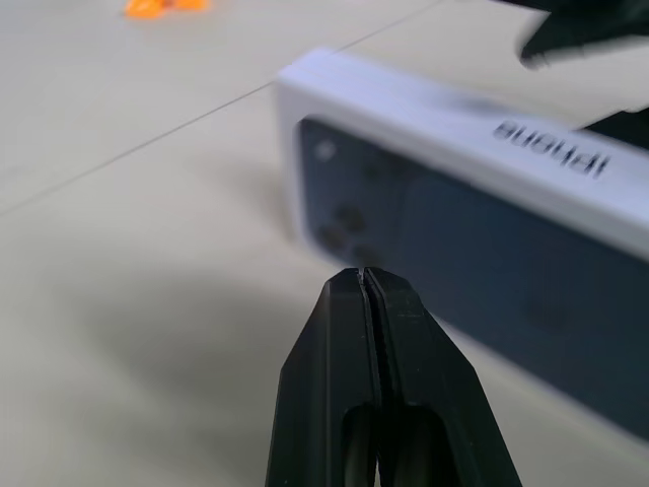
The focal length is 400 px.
Could you tell me how far apart the spot at (382, 118) and the spot at (507, 111) really are in metres?
0.038 m
Say the depth of the spot at (374, 367). Use metres.
0.062 m
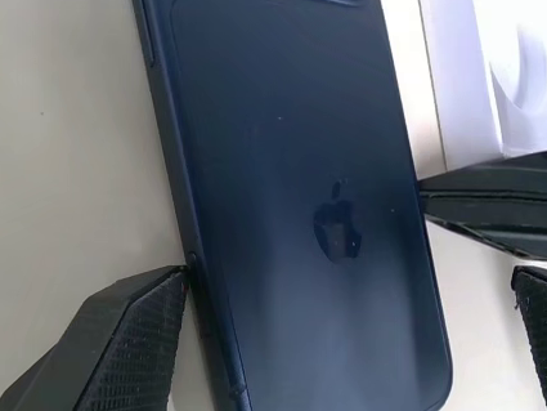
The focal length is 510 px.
Could you tell me how far apart the spot at (80, 43) and the spot at (510, 195) really are in metres?
0.114 m
Say the depth of the spot at (14, 124). Use metres.
0.090 m
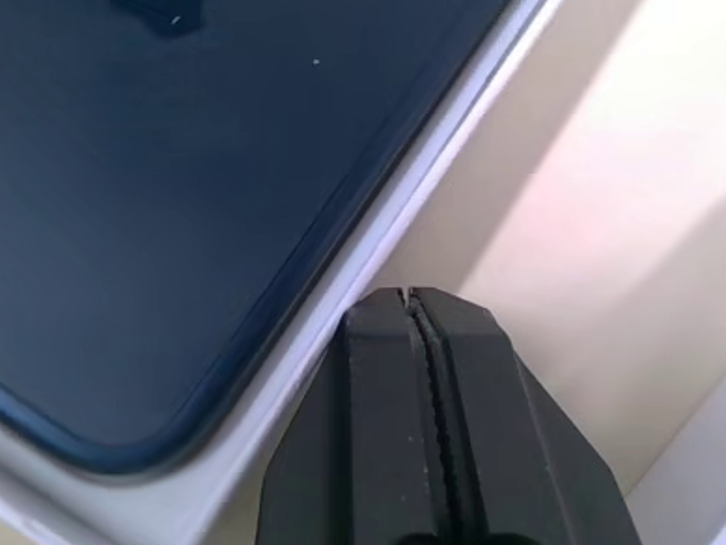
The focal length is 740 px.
Could you tell me how far apart the spot at (478, 245) and the spot at (428, 465) really are in metres?
0.051 m
Say the depth of the spot at (478, 245). Use metres.
0.110 m
